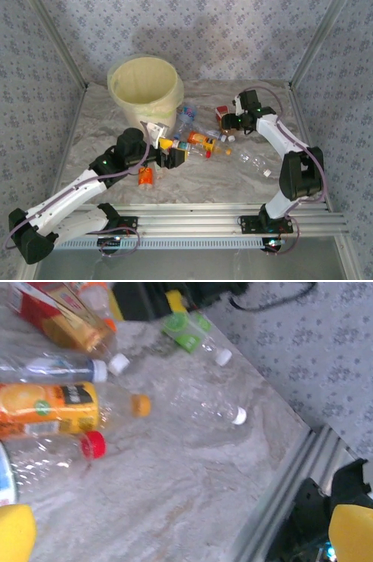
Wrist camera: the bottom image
Tell me the distance from the viewpoint to the spot at pixel (50, 531). A rough figure will do.

30 cm

Tell me the distance between the spot at pixel (2, 301) and the orange juice bottle at (34, 409). A rough figure will do.

23 cm

The orange juice bottle at (34, 409) vs the spot at pixel (2, 301): is the first one farther from the camera?

no

Say whether the spot at pixel (10, 367) sits closer to the lens than the spot at pixel (218, 311) does.

yes

Depth estimate for the spot at pixel (193, 306), please. A rough figure will do.

30 cm

Estimate the distance between the camera and the spot at pixel (347, 412). A rough figure will do.

68 cm

